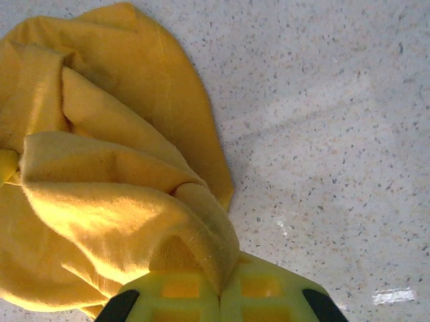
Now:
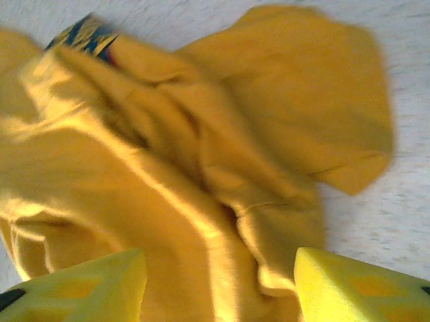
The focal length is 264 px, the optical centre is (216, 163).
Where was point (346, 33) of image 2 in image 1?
out of view
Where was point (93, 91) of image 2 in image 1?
out of view
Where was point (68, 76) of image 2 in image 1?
out of view
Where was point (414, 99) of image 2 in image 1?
[221, 25]
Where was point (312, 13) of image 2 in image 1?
out of view
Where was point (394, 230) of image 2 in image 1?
[233, 116]
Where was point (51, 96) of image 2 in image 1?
out of view
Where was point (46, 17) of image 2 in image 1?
out of view
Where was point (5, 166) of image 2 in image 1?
out of view
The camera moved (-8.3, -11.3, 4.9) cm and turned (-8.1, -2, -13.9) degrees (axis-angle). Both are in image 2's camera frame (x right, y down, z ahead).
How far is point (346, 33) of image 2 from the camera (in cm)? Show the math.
In image 1: out of view, so can't triangulate
Depth by eye ≈ 17.6 cm
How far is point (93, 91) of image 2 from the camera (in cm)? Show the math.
In image 1: out of view, so can't triangulate
Depth by eye ≈ 19.3 cm
